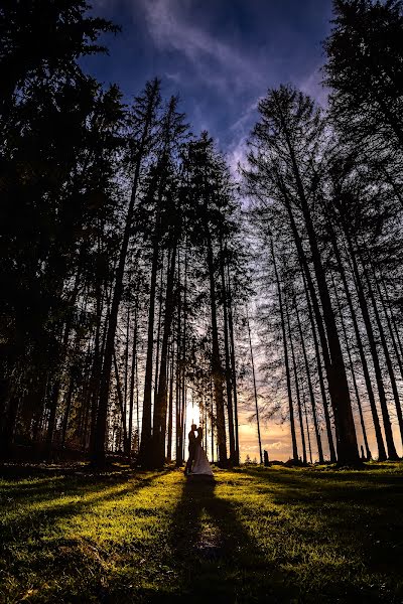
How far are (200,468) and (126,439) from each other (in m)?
14.9

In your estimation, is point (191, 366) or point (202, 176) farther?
point (202, 176)

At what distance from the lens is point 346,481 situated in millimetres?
10008

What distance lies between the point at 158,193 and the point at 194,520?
1604cm

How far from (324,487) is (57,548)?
7534 mm

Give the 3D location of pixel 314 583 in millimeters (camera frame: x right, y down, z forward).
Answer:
(1177, 2924, 3502)

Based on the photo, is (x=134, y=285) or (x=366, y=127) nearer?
(x=366, y=127)

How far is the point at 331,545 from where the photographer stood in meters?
4.54

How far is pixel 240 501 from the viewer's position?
308 inches

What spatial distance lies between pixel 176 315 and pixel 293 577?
59.1 feet

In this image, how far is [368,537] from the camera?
15.4 ft

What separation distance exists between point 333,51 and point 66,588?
1455 cm

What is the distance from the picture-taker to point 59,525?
5.05m

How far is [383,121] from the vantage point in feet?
31.3

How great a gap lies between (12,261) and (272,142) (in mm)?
13679

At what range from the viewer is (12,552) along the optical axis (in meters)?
3.94

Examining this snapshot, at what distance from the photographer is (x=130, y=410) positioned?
94.4 ft

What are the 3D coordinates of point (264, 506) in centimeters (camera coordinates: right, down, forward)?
(132, 428, 705)

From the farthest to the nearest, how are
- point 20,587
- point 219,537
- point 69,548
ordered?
point 219,537, point 69,548, point 20,587

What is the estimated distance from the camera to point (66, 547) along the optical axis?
4.13m

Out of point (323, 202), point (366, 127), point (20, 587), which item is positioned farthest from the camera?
point (323, 202)

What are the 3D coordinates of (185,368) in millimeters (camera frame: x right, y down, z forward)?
(-772, 3312, 16672)

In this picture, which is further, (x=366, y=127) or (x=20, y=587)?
(x=366, y=127)
